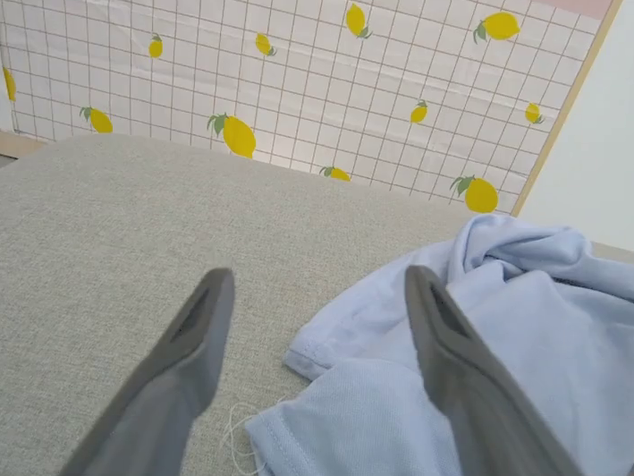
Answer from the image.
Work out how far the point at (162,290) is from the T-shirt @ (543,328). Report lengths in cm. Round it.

23 centimeters

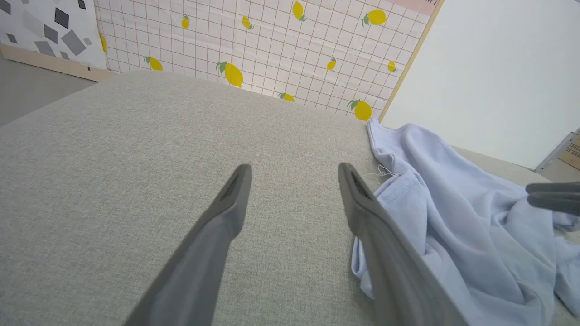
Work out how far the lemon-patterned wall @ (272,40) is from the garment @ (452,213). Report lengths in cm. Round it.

84 centimeters

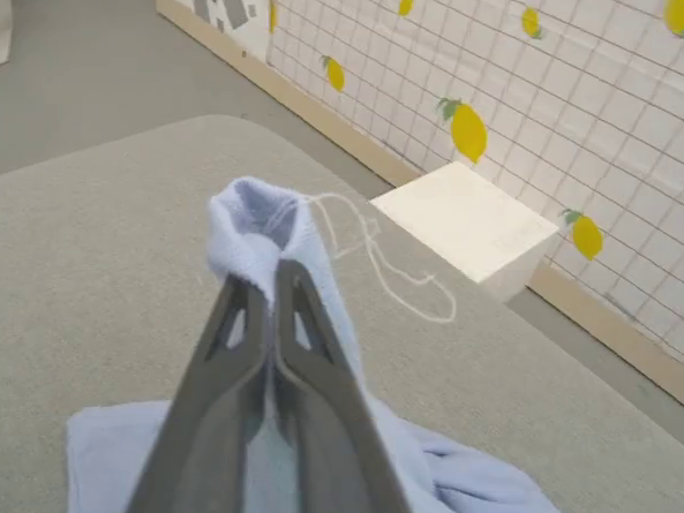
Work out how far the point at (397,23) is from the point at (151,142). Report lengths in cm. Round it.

62 centimeters

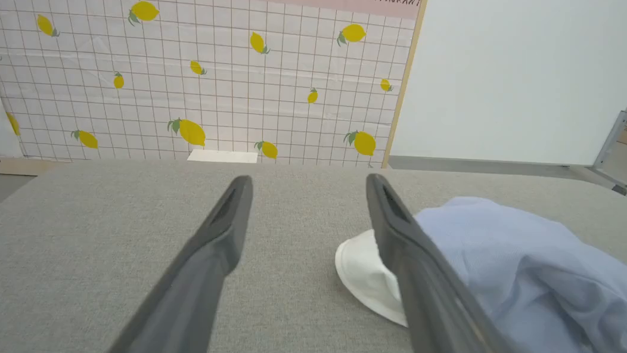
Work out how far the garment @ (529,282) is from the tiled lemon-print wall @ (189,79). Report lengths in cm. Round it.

91 centimeters

